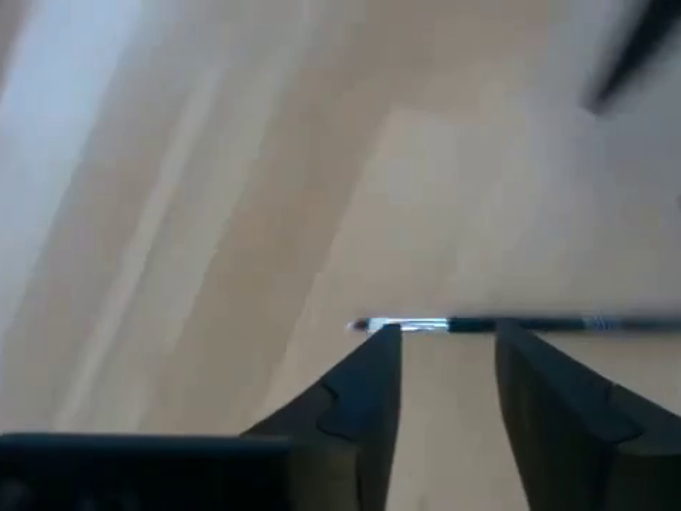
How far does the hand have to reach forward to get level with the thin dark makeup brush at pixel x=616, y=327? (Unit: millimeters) 43 millimeters
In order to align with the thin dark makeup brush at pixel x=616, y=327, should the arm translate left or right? right
